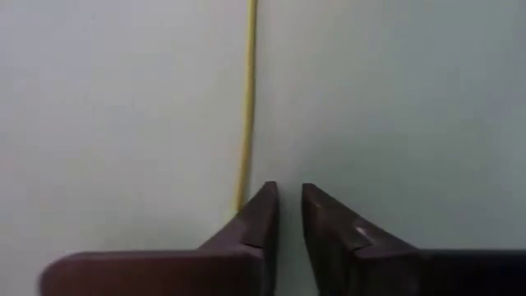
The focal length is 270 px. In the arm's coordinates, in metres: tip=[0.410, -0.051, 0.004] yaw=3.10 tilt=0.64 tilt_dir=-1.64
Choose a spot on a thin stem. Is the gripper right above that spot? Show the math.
Thin stem: at (246, 98)
Going straight down, the gripper lands at: (290, 197)
Gap right in the picture ≈ -0.019 m
Gap up in the picture ≈ 0.041 m
Picture right, in the arm's axes = (cos(yaw), sin(yaw)) = (cos(3.10), sin(3.10)) = (-0.999, 0.042)
Picture up, in the arm's axes = (-sin(yaw), cos(yaw)) = (-0.042, -0.999)
Move = gap right × picture right + gap up × picture up = -0.019 × (-0.999, 0.042) + 0.041 × (-0.042, -0.999) = (0.017, -0.042) m
Target = tip + move = (0.410, -0.051) + (0.017, -0.042) = (0.427, -0.093) m
Distance to move = √(0.017² + (-0.042)²) = 0.045 m
Lined up (within 0.02 m)? 0.045 ≥ 0.02, so no
